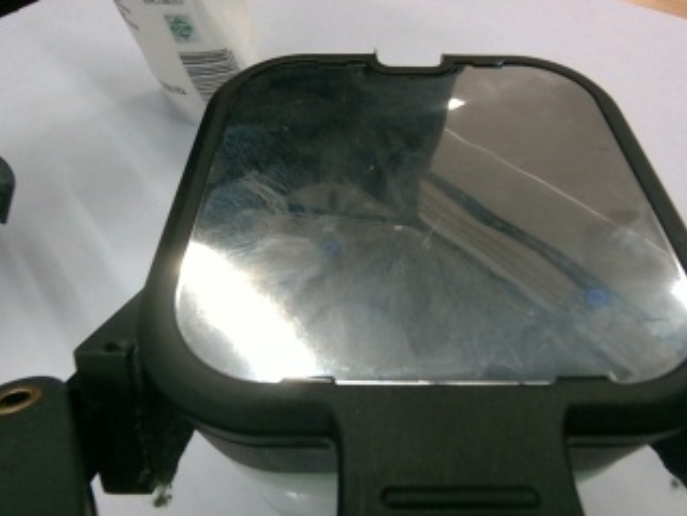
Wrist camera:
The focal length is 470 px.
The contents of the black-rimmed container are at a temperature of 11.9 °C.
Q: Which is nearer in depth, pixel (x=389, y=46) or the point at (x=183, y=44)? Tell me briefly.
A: I'd say the point at (x=183, y=44).
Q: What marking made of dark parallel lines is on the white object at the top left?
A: It has a barcode printed on it.
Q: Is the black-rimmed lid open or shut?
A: The lid is shut.
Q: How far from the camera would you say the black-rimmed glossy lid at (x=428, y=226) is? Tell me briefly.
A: I'd say 7.9 cm.
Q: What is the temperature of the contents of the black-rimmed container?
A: The contents are at 11.9 °C.
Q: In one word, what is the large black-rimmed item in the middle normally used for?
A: Storage
